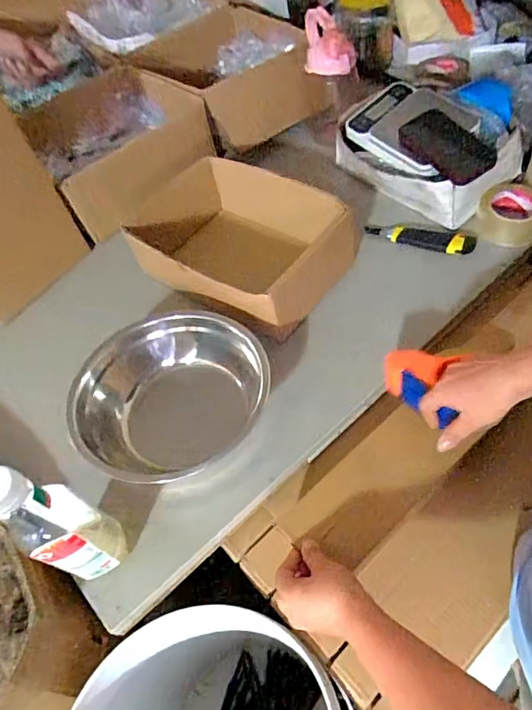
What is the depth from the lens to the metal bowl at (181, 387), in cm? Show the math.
Edge pixels: (68, 398), (268, 398)
True span parallel to the image plane: about 27.4 cm
Span in the image = 268 - 68 = 200 px
Focal length: about 480 px
Depth = focal length * true span / span in the image = 480 * 27.4 / 200 = 65.8 cm
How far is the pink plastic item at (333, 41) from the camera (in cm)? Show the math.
Edge pixels: (320, 6), (320, 76)
True span parallel to the image plane: about 12.9 cm
Span in the image = 76 - 6 = 70 px
Depth = focal length * true span / span in the image = 480 * 12.9 / 70 = 88.5 cm
